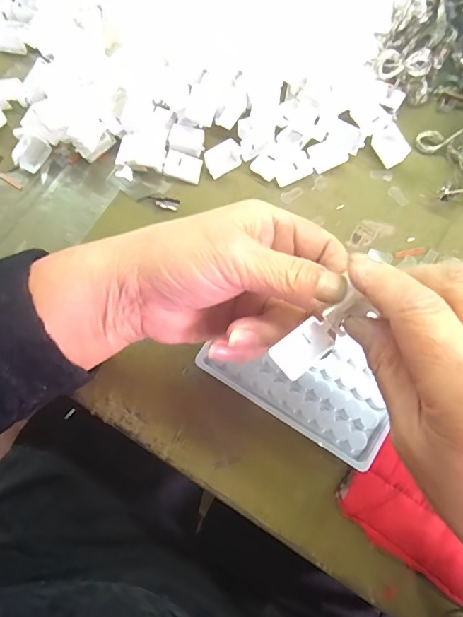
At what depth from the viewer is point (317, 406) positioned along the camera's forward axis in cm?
28.8

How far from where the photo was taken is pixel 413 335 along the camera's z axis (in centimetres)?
15.6

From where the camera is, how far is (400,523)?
265mm

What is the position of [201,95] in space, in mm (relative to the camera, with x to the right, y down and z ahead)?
(-22, -159, 326)

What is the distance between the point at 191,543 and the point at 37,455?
0.514ft

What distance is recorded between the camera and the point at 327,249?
0.23 metres

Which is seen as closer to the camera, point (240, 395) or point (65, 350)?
point (65, 350)

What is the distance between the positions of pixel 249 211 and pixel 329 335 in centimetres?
7.2

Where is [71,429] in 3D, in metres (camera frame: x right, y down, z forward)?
(-0.145, 0.110, 0.391)

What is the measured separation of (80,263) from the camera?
0.693ft

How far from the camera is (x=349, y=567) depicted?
26.8 centimetres

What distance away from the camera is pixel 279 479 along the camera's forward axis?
0.28 m

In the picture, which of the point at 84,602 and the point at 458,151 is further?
the point at 458,151

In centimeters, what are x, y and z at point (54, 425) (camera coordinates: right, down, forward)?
(-16.2, 10.7, 39.6)

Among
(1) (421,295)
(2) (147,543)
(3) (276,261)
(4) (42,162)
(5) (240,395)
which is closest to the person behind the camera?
(1) (421,295)

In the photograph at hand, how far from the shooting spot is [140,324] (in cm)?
22.3

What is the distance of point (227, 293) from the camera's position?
0.20m

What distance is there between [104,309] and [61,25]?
25.9cm

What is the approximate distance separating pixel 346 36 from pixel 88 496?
0.43 meters

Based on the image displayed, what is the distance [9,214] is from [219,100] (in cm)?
17.8

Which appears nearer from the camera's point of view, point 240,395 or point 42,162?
point 240,395

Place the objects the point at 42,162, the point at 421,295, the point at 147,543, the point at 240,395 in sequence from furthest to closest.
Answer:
the point at 147,543, the point at 42,162, the point at 240,395, the point at 421,295

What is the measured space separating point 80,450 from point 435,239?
34.0 centimetres
